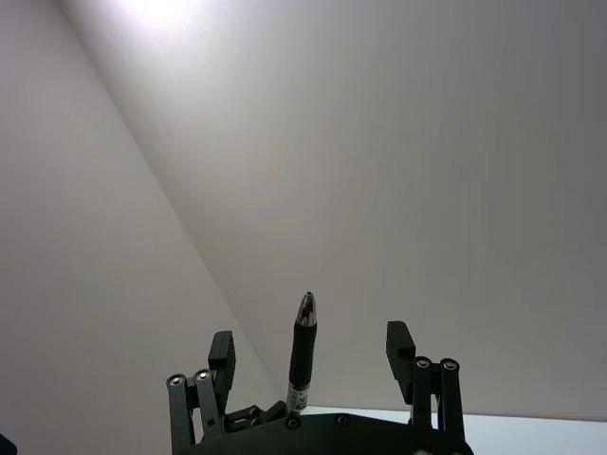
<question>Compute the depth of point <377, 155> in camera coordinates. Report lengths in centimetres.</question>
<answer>56.3 centimetres, roughly.</answer>
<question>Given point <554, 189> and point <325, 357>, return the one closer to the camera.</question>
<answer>point <554, 189></answer>
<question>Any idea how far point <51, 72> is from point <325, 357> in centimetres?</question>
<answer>82.8 centimetres</answer>
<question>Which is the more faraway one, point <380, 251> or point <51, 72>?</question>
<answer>Point <51, 72>, I'd say.</answer>
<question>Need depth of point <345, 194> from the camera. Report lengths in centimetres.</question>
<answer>Maybe 62.2 centimetres.</answer>
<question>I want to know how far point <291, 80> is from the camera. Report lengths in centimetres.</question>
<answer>I'd estimate 59.9 centimetres.</answer>
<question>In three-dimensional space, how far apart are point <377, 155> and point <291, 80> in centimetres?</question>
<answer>About 18.8 centimetres apart.</answer>
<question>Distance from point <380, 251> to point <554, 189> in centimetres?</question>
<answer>It comes to 26.8 centimetres.</answer>
